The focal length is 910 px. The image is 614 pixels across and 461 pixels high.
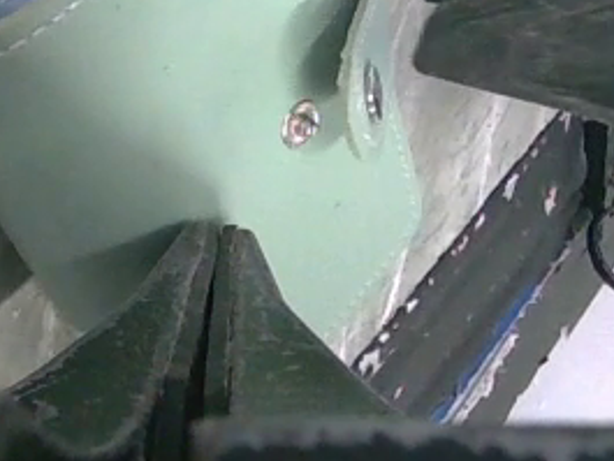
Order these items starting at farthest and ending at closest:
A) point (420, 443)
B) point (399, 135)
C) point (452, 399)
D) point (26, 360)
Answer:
point (452, 399), point (399, 135), point (26, 360), point (420, 443)

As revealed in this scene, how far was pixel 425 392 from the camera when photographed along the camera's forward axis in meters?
0.30

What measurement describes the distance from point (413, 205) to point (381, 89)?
0.04 m

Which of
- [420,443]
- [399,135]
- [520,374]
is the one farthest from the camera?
[520,374]

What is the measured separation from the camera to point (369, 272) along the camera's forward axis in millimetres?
192

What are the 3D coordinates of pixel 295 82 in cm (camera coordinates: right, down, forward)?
(-0.2, -2.5, 15.1)

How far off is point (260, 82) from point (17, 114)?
4.4 centimetres

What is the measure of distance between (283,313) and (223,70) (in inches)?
1.80

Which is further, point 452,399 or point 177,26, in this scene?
point 452,399

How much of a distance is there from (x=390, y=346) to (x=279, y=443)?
0.773 feet

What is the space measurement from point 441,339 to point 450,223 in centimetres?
4.2

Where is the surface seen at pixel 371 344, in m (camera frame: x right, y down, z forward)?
(0.018, 0.031, 0.257)

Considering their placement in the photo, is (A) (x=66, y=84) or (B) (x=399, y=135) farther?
(B) (x=399, y=135)

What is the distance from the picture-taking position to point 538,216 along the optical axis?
0.33 metres

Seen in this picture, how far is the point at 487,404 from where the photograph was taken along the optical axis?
0.34 m

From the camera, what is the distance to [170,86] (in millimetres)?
128

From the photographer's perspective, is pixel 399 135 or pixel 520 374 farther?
pixel 520 374

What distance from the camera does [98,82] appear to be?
0.386 ft

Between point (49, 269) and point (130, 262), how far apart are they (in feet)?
0.04

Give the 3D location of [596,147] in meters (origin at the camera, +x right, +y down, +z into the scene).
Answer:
(0.108, -0.032, 0.344)

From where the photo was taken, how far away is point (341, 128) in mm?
166

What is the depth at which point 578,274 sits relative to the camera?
38.1 centimetres

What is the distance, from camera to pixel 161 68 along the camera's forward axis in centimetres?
12.5
